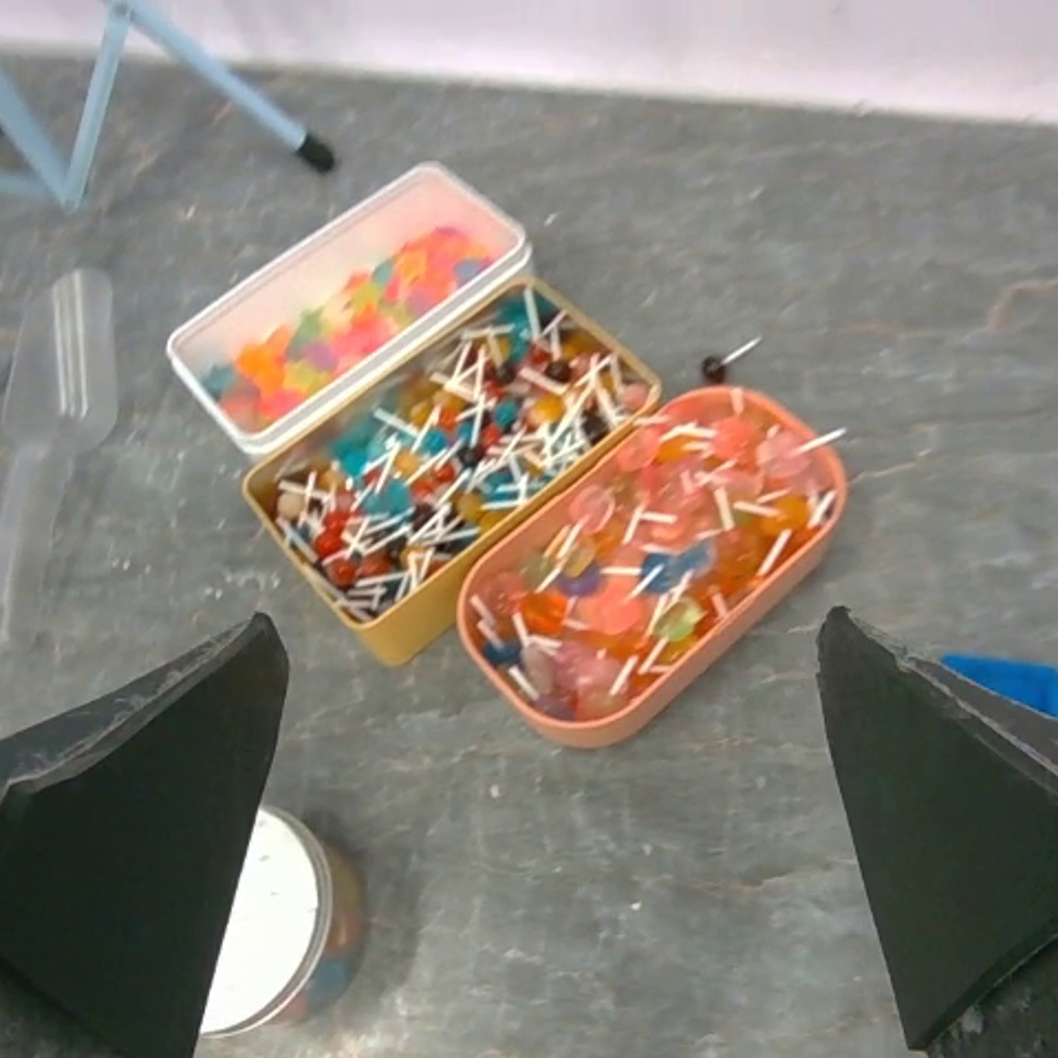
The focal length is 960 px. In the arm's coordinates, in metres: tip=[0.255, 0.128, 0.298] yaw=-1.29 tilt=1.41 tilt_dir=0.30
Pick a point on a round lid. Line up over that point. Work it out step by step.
Round lid: at (278, 893)
Spot straight below the gripper: (649, 916)
Error right in the picture ≈ -0.135 m
Error up in the picture ≈ 0.001 m
Picture right, in the arm's axes = (cos(yaw), sin(yaw)) = (cos(-1.29), sin(-1.29)) = (0.277, -0.961)
Picture up, in the arm's axes = (-sin(yaw), cos(yaw)) = (0.961, 0.277)
Move = error right · picture right + error up · picture up = -0.135 · (0.277, -0.961) + 0.001 · (0.961, 0.277) = (-0.036, 0.130) m
Target = tip + move = (0.255, 0.128) + (-0.036, 0.130) = (0.219, 0.258) m
Distance to move = √((-0.036)² + 0.130²) = 0.135 m
Lined up before the move (within 0.02 m)? 0.135 ≥ 0.02, so no
